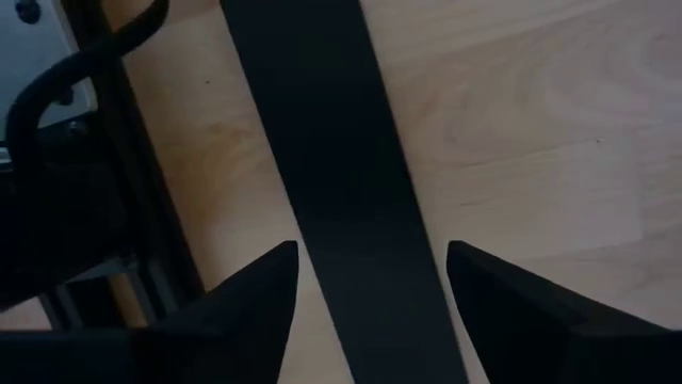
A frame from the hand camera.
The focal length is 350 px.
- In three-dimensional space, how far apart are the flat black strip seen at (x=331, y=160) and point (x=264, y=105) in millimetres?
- 36 millimetres
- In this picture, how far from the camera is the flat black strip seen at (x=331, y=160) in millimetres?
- 144 millimetres
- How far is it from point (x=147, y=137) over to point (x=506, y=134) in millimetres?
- 149 millimetres
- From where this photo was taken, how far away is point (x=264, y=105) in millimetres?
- 142 millimetres
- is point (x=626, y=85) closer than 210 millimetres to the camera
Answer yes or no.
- Yes
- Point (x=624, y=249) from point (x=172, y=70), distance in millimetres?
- 201 millimetres
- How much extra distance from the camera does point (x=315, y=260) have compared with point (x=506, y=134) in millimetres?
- 23 millimetres
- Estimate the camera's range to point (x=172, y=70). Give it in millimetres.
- 145 millimetres
